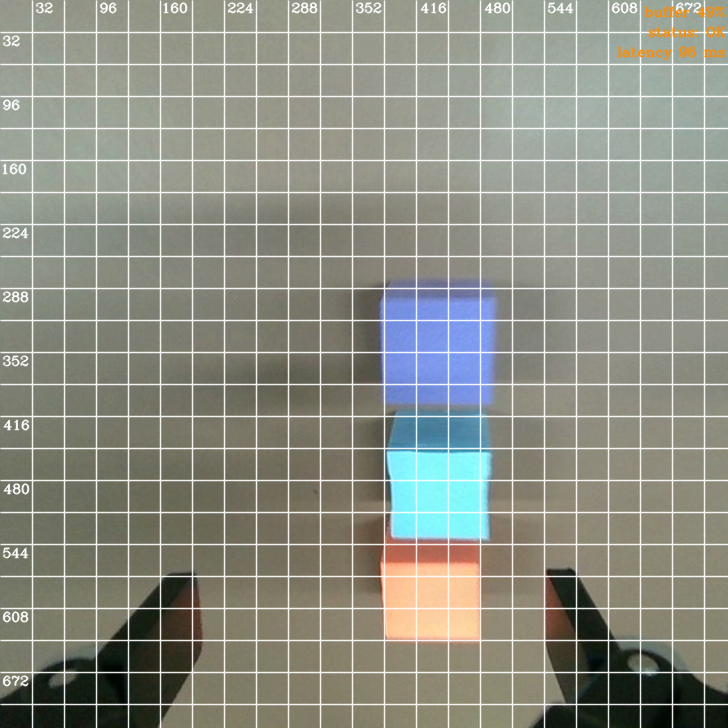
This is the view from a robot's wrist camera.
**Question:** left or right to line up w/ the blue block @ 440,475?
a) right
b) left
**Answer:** a

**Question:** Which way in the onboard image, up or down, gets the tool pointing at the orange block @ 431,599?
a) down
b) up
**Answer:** a

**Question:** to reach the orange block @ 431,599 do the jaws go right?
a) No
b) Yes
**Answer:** b

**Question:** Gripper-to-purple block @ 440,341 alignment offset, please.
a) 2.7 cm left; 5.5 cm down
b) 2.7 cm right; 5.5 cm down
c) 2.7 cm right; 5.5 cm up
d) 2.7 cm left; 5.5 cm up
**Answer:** c

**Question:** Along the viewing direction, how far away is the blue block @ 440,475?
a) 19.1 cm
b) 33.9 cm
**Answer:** b

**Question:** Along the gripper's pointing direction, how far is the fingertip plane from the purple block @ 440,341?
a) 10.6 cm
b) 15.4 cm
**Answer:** b

